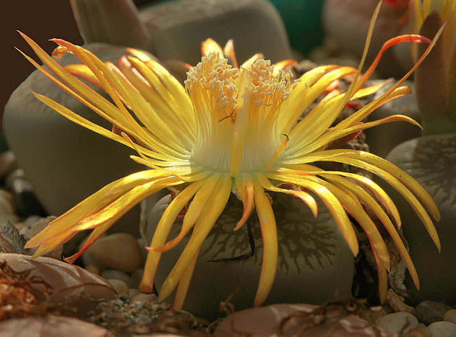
The pebble seen at (117,252) is less than 4 centimeters from camera, true?
1) Yes 2) No
Answer:
2
What is the Euclidean distance between the pebble seen at (117,252) and the yellow flower seen at (231,152)?
Answer:
2.1 centimeters
Calculate the distance from the flower center seen at (236,113) to the surface at (11,7).
1) 1.4 centimeters 2) 2.4 centimeters 3) 4.0 centimeters 4) 0.8 centimeters
Answer:
3
The yellow petal seen at (267,243) to the surface at (139,193), how far?
Answer:
1.2 centimeters
The surface at (11,7): how much farther than the yellow flower seen at (231,152)?
1) 4.9 centimeters 2) 2.8 centimeters
Answer:
2
What is the distance between the camera and the flower center seen at (236,113)?
1) 4.4 centimeters 2) 1.6 centimeters 3) 2.7 centimeters 4) 7.1 centimeters
Answer:
4
